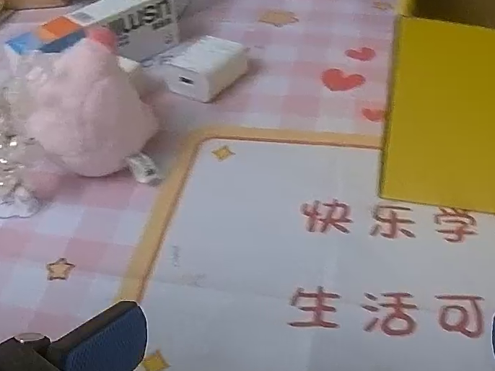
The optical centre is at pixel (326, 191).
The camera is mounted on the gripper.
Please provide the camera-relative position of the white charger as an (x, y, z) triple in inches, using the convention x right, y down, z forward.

(-3.1, -3.2, 15.5)

